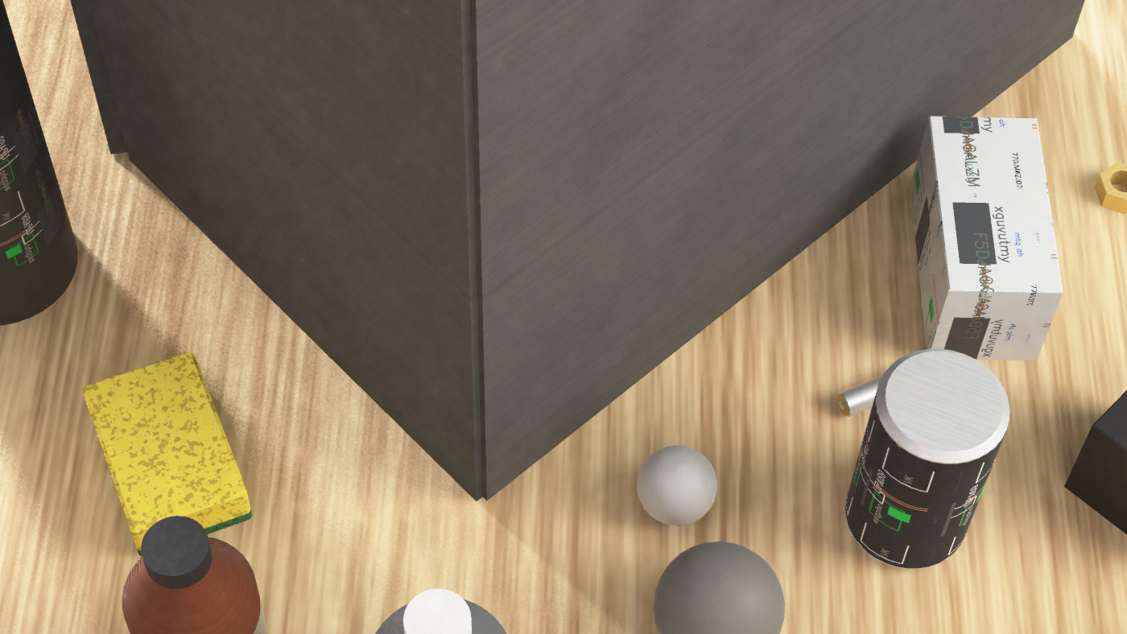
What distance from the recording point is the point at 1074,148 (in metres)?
1.263

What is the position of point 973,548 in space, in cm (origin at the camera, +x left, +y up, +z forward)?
(-22.0, -12.4, 110.9)

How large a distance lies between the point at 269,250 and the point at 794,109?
0.299m

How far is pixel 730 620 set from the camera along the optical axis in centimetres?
101.7

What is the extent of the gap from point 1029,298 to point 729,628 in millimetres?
260

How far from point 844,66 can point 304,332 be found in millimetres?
340

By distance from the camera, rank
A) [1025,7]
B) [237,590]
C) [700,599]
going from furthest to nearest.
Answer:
1. [1025,7]
2. [700,599]
3. [237,590]

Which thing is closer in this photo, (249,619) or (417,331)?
(249,619)

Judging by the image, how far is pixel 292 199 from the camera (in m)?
1.062

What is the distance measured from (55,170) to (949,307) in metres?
0.533

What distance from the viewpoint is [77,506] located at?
43.79 inches

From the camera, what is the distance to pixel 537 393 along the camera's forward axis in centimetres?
107.3

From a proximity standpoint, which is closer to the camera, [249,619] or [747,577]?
[249,619]

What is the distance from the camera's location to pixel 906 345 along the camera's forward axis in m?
1.180

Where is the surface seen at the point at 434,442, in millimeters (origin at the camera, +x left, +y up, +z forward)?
(70, -68, 1115)

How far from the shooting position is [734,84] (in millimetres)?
1000

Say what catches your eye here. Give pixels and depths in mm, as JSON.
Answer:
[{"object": "sponge", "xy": [167, 446], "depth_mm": 1099}]

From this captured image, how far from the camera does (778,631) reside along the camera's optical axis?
40.86 inches
